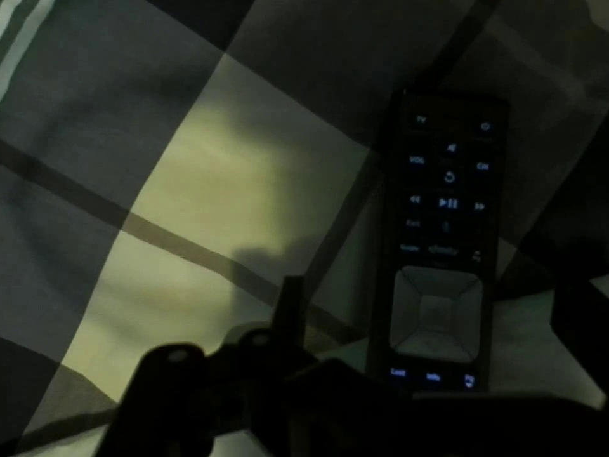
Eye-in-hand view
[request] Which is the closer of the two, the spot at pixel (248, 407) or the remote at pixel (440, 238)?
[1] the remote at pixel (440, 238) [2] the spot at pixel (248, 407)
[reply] [2] the spot at pixel (248, 407)
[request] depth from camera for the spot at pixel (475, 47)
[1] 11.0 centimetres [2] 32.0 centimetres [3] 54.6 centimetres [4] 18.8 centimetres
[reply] [4] 18.8 centimetres
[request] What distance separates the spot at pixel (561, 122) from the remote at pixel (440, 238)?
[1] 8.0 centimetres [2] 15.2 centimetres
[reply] [1] 8.0 centimetres
